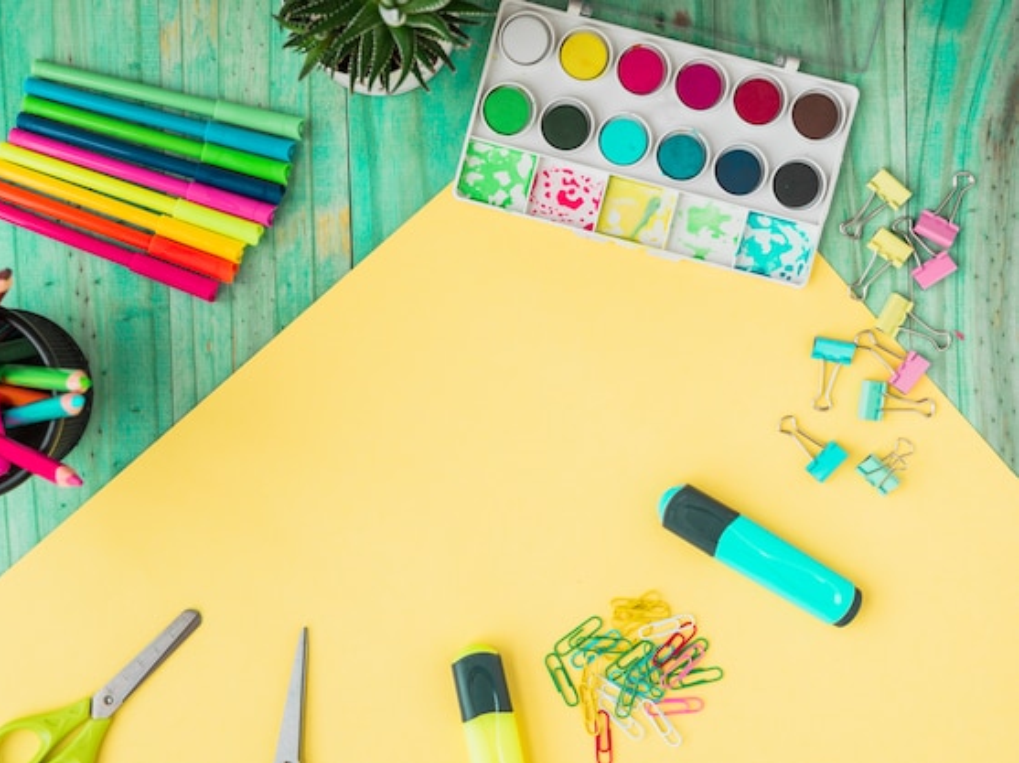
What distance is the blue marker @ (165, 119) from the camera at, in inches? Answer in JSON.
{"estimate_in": 34.2}
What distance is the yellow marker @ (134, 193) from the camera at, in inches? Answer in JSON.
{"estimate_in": 34.0}
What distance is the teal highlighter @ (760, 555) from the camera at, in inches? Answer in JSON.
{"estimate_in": 33.3}
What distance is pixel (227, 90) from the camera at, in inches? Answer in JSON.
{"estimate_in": 34.7}
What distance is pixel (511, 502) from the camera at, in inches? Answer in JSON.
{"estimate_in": 34.3}
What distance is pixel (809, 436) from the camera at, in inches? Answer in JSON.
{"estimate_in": 34.2}
